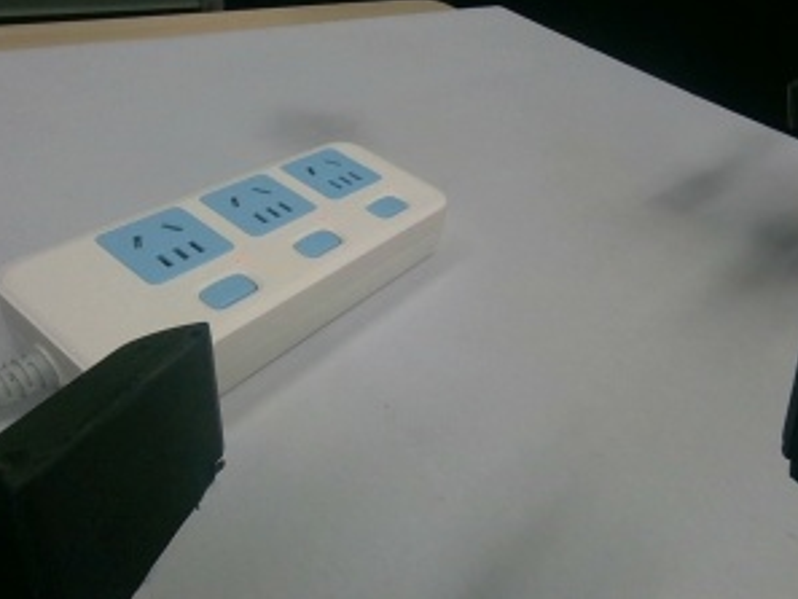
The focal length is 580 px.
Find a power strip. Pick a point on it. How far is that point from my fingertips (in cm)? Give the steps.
Where the fingertips would meet: at (501, 337), depth ≈ 11.2 cm
Power strip: at (253, 259), depth ≈ 20.8 cm
Forward = object depth - fingertip depth = 20.8 - 11.2 = 9.6 cm
Right of the fingertips ≈ -7.9 cm
Down from the fingertips ≈ -2.2 cm
Total distance = √(forward² + right² + down²) = √(9.6² + (-7.9)² + (-2.2)²) = 12.6 cm
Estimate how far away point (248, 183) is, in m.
0.242
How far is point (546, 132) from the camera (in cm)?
42.2
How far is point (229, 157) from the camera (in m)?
0.309
